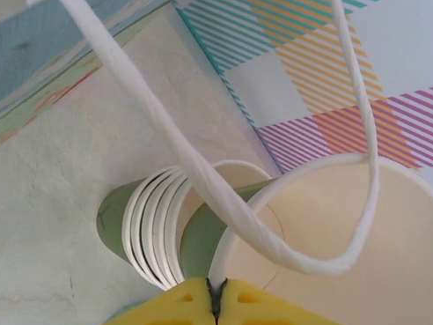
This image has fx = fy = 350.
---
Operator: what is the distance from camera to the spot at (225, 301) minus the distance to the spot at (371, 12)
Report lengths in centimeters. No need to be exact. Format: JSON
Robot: {"answer_cm": -21}
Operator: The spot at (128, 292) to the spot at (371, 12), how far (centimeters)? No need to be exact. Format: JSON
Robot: {"answer_cm": 33}
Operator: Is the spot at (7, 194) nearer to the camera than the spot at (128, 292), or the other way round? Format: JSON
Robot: {"answer": "spot at (7, 194)"}
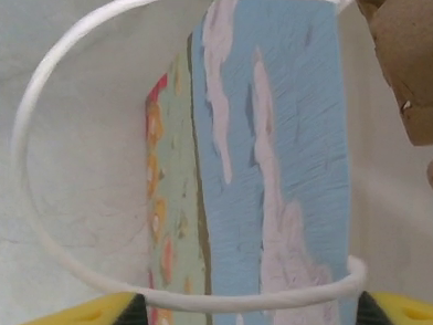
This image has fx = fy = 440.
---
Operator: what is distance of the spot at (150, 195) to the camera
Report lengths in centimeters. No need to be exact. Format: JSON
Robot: {"answer_cm": 35}
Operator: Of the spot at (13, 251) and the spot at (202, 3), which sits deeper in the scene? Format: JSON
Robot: {"answer": "spot at (202, 3)"}
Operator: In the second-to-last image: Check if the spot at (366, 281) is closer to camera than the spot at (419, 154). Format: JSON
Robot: {"answer": true}
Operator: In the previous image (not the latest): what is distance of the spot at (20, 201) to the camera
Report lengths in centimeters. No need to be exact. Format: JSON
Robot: {"answer_cm": 28}
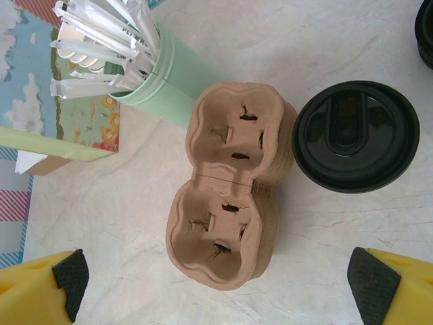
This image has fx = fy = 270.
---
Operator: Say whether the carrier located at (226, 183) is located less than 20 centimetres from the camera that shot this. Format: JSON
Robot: {"answer": false}
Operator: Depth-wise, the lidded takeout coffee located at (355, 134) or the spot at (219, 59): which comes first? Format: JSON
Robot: {"answer": "lidded takeout coffee located at (355, 134)"}
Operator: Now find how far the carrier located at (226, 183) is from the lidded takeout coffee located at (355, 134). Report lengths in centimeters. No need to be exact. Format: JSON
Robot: {"answer_cm": 12}
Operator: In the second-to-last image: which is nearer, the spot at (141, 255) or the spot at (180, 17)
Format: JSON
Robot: {"answer": "spot at (141, 255)"}
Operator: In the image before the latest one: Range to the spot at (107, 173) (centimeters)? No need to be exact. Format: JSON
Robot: {"answer_cm": 35}
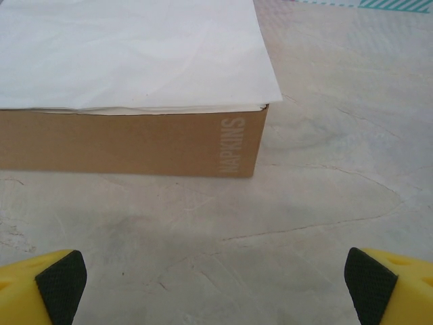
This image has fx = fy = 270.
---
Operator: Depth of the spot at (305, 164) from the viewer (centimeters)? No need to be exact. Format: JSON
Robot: {"answer_cm": 18}
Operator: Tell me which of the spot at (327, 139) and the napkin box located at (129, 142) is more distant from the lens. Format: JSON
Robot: {"answer": "spot at (327, 139)"}
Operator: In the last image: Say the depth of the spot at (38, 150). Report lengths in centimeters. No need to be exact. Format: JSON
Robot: {"answer_cm": 16}
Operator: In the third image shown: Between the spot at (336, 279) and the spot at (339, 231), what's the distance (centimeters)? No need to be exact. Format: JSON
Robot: {"answer_cm": 5}
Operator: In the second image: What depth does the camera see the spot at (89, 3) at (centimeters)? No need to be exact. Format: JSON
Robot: {"answer_cm": 37}
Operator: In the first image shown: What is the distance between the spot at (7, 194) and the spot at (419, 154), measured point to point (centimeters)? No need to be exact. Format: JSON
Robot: {"answer_cm": 38}
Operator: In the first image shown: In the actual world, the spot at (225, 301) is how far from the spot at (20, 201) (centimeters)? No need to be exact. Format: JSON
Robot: {"answer_cm": 26}
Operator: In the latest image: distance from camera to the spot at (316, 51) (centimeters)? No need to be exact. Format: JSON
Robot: {"answer_cm": 27}
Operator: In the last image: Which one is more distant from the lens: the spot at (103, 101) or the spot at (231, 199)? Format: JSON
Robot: {"answer": "spot at (231, 199)"}
